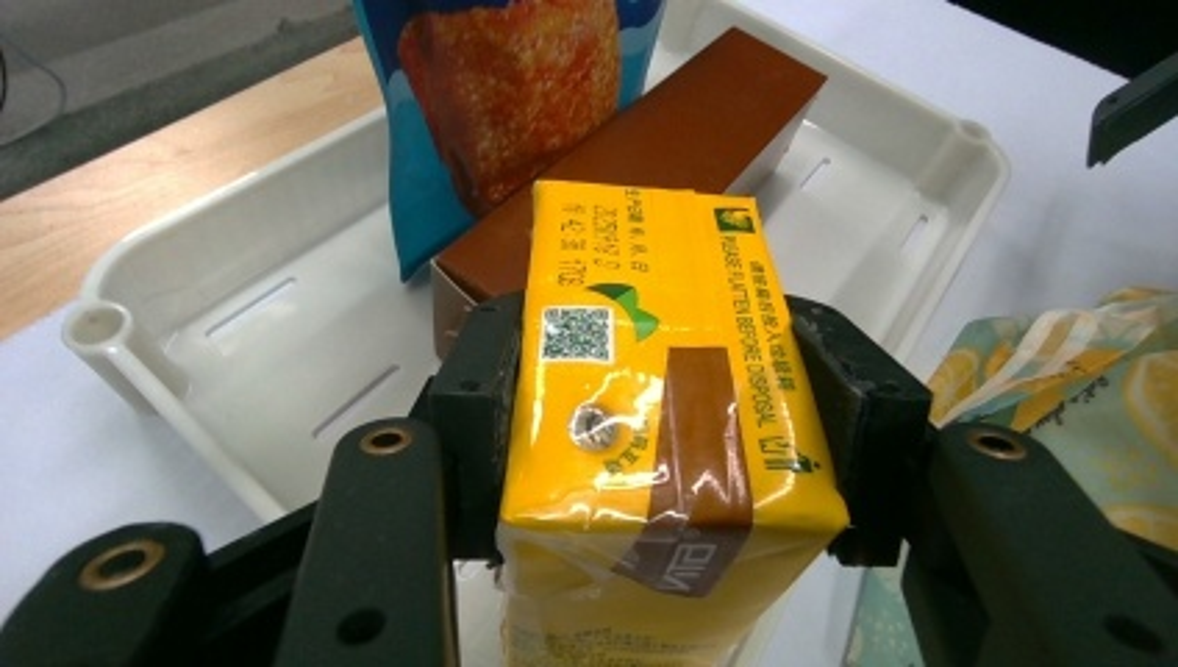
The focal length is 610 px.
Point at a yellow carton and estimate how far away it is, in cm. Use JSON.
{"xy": [673, 509], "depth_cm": 6.6}
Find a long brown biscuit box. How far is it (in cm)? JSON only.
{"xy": [701, 137], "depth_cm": 21.7}
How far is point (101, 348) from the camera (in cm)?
15.7
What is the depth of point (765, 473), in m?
0.070
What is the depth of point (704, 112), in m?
0.225
